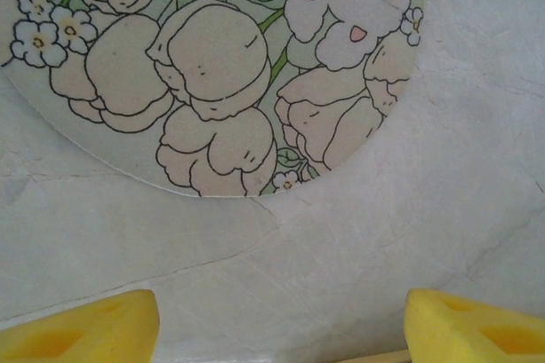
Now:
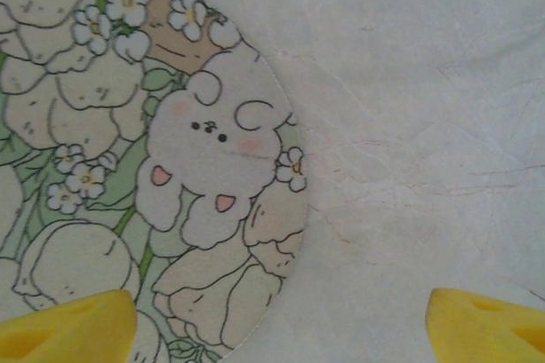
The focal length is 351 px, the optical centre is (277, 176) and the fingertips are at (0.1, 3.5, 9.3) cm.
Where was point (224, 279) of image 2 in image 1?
[340, 102]
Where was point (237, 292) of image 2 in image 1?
[347, 117]
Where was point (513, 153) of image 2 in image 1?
out of view
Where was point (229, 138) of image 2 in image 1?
out of view
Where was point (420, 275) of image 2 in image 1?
[473, 147]
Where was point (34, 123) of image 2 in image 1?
out of view
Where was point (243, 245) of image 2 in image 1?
[362, 76]
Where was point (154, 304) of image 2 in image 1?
[275, 108]
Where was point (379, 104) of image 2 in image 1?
out of view
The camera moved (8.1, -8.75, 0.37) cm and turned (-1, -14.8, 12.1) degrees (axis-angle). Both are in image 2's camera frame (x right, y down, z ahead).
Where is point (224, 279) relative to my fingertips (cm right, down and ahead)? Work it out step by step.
Same point in image 1: (340, 102)
Lens distortion: small
Without the rotation = (340, 102) rotated by (1, 14.8, -12.1) degrees = (420, 67)
Parallax in y = 67 − 279 = -212 px
Pixels from centre = 67 − 176 = -109 px
Depth = (focal length × move down − pixels from centre × move ahead) / parallax = (351 × (-8.75) − (-109) × 0.37) / (-212) = (-3071.25 − (-40.33)) / (-212) = -3030.92 / (-212) = 14.3 cm
Right of the camera = (x − centre x) × depth / focal length = (224 − 277) × 14.3 / 351 = -2.2 cm
Down from the camera = (y − centre y) × depth / focal length = (279 − 176) × 14.3 / 351 = 4.2 cm
Offset = (right, down, depth) − fingertips = (-2.2, 4.2, 14.3) − (0.1, 3.5, 9.3) = (-2.3, 0.7, 5.0) cm
Would closing now pinch that exact spot? no
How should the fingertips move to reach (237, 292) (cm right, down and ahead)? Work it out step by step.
Same point in image 1: (347, 117)
Lens distortion: small
Without the rotation = (347, 117) rotated by (1, 14.8, -12.1) degrees = (432, 81)
Parallax in y = 81 − 292 = -211 px
Pixels from centre = 81 − 176 = -95 px
Depth = (focal length × move down − pixels from centre × move ahead) / parallax = (351 × (-8.75) − (-95) × 0.37) / (-211) = (-3071.25 − (-35.15)) / (-211) = -3036.1 / (-211) = 14.4 cm
Right of the camera = (x − centre x) × depth / focal length = (237 − 277) × 14.4 / 351 = -1.6 cm
Down from the camera = (y − centre y) × depth / focal length = (292 − 176) × 14.4 / 351 = 4.8 cm
Offset = (right, down, depth) − fingertips = (-1.6, 4.8, 14.4) − (0.1, 3.5, 9.3) = (-1.7, 1.3, 5.1) cm
Would closing now pinch that exact spot? no
